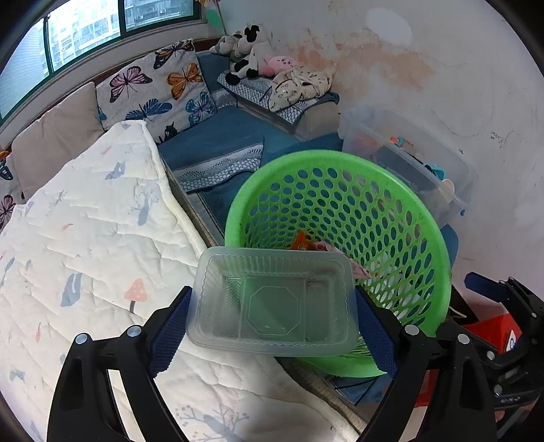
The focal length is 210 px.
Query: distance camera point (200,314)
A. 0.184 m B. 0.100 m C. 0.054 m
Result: B
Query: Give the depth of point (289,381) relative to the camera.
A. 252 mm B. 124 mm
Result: B
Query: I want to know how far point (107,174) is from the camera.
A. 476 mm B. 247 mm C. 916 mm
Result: B
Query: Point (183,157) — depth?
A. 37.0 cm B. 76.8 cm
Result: B
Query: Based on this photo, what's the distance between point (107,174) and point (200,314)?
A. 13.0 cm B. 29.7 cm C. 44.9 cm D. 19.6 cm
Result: B
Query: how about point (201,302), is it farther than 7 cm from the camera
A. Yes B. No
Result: A
